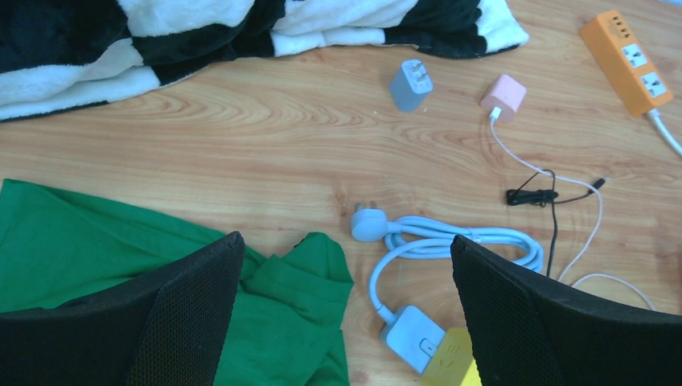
**Question:** From the camera's point of view, does the pink socket block seen at (505, 94) need to move closer or farther to get to the green cloth seen at (63, 225)?
A) farther
B) closer
**Answer:** B) closer

**Question:** From the viewpoint of the camera, is the green cloth seen at (63, 225) to the right or left of the pink socket block seen at (505, 94)?
A) right
B) left
**Answer:** B) left

**Question:** Image-space vertical direction needed to move the green cloth seen at (63, 225) onto the pink socket block seen at (505, 94): up or down?
A) down
B) up
**Answer:** B) up

